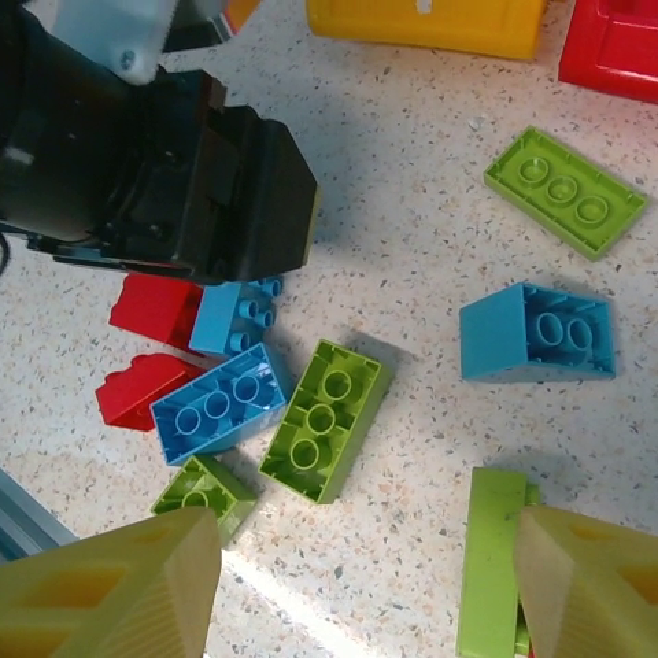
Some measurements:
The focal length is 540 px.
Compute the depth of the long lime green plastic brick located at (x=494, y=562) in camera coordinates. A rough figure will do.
185 mm.
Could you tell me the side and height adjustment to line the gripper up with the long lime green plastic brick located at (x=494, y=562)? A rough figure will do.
45 mm right and 80 mm down should do it.
